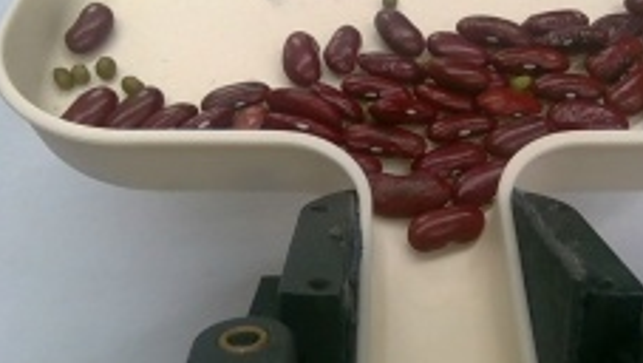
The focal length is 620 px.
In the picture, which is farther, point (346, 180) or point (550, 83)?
point (550, 83)

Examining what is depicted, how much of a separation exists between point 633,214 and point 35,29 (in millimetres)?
162

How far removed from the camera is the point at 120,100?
13.4 cm

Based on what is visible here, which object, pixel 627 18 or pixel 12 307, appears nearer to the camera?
pixel 627 18

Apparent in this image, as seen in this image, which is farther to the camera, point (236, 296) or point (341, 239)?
point (236, 296)

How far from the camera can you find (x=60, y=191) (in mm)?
201

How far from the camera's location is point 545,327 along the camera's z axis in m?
0.08

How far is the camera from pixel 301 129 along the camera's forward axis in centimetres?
12.2

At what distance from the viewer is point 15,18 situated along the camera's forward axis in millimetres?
126

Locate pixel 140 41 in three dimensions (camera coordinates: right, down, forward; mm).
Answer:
(-43, -33, 154)

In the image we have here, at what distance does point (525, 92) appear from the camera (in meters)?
0.12

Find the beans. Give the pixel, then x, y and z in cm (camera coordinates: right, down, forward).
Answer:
(508, 77), at (3.9, -2.1, 12.7)

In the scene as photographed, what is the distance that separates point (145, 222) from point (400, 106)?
0.321 ft

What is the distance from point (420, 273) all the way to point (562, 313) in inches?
1.36

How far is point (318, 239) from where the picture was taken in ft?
0.28

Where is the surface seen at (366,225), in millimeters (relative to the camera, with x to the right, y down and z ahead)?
(7, 7, 94)

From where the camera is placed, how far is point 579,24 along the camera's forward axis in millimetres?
137

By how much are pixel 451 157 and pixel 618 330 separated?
0.05 metres
